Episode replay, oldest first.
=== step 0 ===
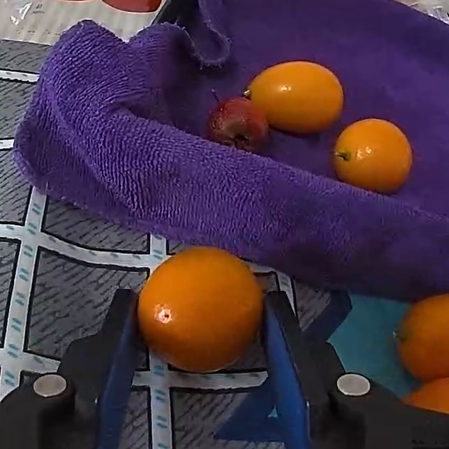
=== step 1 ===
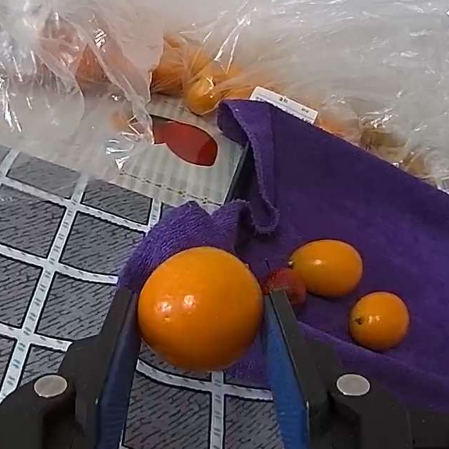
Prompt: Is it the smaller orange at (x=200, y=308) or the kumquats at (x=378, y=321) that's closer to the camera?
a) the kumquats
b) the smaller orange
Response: b

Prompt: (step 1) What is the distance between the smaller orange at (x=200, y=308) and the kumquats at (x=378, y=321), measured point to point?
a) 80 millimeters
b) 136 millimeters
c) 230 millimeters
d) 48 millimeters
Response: b

